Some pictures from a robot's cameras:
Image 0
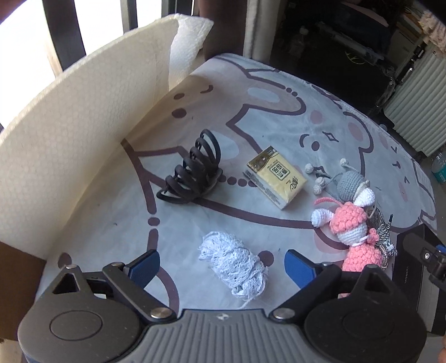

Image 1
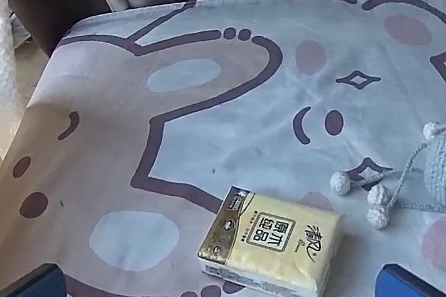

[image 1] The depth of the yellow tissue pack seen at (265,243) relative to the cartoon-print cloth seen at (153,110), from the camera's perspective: closer.
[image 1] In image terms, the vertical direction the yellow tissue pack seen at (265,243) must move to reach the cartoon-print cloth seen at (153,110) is up.
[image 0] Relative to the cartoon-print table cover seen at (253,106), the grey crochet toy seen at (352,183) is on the right in the image.
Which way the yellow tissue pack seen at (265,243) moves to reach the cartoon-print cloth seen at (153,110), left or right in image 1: left.
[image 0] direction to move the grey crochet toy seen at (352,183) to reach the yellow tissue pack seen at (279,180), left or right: left
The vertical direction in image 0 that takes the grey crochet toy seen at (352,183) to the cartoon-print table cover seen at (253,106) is up.
